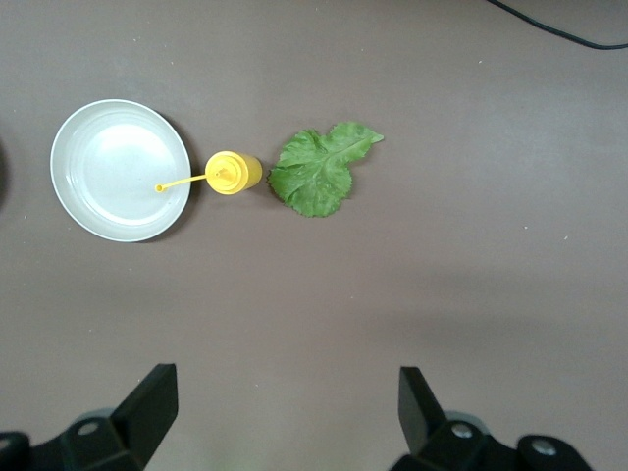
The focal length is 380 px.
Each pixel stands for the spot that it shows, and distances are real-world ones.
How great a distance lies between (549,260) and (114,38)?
714 millimetres

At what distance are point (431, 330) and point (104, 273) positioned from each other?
518mm

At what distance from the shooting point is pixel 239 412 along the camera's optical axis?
2.057ft

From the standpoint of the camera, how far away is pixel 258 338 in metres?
0.603

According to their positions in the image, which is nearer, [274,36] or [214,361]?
[274,36]

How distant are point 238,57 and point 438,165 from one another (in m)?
0.323

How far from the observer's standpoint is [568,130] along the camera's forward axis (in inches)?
21.46

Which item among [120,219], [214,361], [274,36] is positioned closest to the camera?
[274,36]

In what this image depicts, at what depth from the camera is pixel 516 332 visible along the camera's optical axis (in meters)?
0.600

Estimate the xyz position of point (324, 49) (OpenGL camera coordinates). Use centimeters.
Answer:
(1.1, 26.1, -52.6)

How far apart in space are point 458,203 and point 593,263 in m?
0.234

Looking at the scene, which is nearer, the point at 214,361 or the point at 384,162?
the point at 384,162

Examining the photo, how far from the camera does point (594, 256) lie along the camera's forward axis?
579mm

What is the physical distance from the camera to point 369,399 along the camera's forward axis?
62.3 cm

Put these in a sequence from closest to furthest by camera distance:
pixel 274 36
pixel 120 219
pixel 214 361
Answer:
pixel 274 36 → pixel 120 219 → pixel 214 361

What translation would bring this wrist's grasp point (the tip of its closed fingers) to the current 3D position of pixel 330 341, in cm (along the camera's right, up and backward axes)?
(3.3, -10.7, -44.0)

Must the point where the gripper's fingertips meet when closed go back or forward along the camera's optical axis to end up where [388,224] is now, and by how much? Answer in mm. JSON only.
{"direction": "forward", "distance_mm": 407}

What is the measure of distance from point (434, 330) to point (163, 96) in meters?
0.537

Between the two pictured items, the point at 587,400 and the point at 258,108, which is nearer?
the point at 258,108

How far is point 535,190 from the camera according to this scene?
0.561 meters

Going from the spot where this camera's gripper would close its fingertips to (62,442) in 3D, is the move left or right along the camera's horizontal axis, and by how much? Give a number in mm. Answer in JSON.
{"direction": "left", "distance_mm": 58}

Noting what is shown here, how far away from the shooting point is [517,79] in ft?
1.748

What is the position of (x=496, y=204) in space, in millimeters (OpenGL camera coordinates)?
(268, 49, -565)

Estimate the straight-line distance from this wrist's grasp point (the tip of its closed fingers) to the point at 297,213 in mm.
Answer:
416

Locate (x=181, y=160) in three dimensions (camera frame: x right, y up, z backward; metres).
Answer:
(-0.193, 0.110, -0.541)

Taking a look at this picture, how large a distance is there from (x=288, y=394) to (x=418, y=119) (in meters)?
0.475

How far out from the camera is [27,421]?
2.063ft
